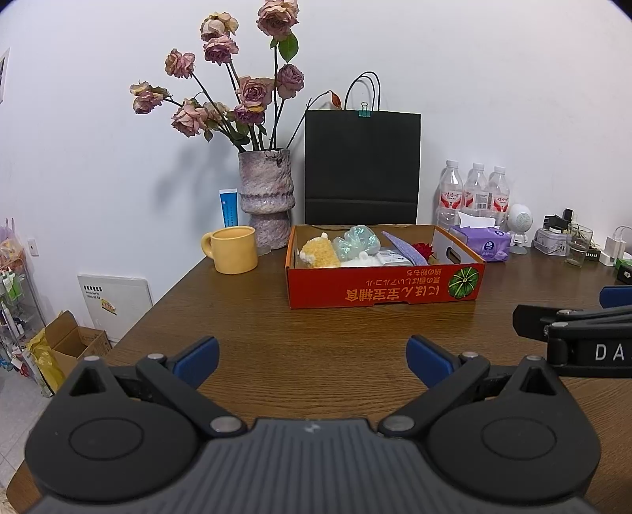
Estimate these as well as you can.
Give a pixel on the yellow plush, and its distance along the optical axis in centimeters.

<320, 251>, 46.1 centimetres

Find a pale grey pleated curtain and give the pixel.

I can't see the pale grey pleated curtain here.

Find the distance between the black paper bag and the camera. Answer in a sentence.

In camera coordinates, the black paper bag has a depth of 60.4 centimetres.

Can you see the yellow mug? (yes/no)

yes

